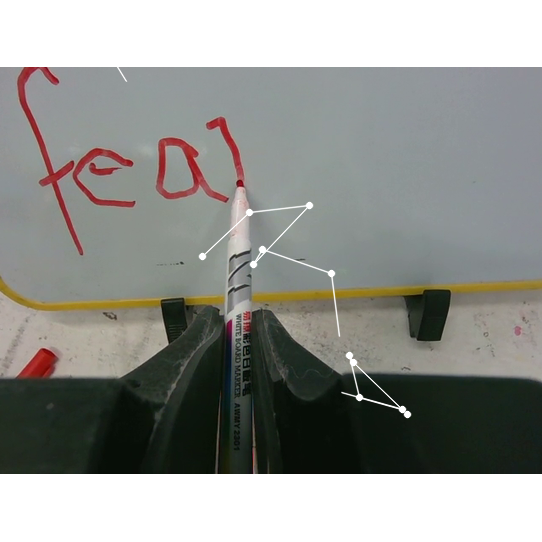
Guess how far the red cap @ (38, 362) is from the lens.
22.2 cm.
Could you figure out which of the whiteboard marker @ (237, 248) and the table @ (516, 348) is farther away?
The table.
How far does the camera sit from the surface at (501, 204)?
17.5 cm.
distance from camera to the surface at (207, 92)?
14.8 cm.
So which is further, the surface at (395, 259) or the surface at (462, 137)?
The surface at (395, 259).
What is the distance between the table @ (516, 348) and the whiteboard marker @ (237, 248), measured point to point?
18.2 cm.
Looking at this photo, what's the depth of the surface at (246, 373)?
11.4 cm.
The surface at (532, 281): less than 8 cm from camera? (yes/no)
No.
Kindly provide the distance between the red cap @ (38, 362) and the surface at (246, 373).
17.9 cm.
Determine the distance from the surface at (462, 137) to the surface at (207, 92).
10.8 cm.
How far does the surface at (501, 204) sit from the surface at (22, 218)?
23.6 cm.
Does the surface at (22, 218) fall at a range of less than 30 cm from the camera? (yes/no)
Yes.
